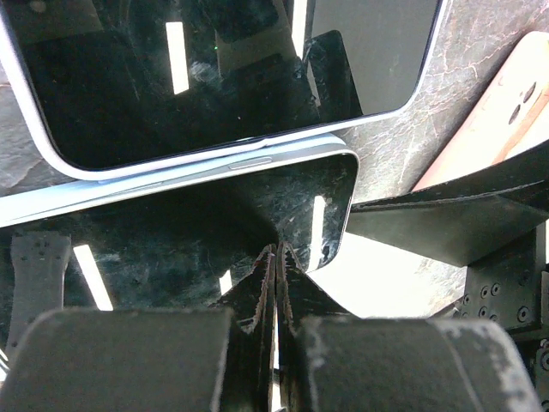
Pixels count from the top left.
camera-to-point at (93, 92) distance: 86 mm
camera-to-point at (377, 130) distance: 174 mm
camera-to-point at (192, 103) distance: 102 mm
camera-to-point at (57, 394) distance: 29 mm
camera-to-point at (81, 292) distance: 116 mm
